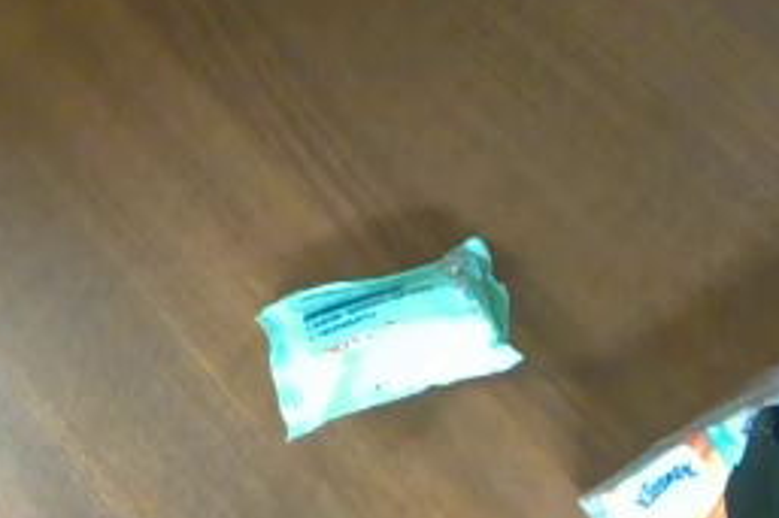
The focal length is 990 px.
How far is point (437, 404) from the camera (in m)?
0.477
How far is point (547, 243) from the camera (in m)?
0.502
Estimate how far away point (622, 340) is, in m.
0.479
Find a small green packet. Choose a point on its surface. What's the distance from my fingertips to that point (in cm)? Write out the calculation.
Where the fingertips would meet: at (247, 469), depth ~ 9.5 cm
Small green packet: at (380, 340), depth ~ 45.0 cm
Ahead = object depth - fingertip depth = 45.0 - 9.5 = 35.5 cm
Right of the fingertips ~ 5.7 cm
Down from the fingertips ~ 6.6 cm
Total distance = sqrt(ahead**2 + right**2 + down**2) = sqrt(35.5**2 + 5.7**2 + 6.6**2) = 36.6 cm
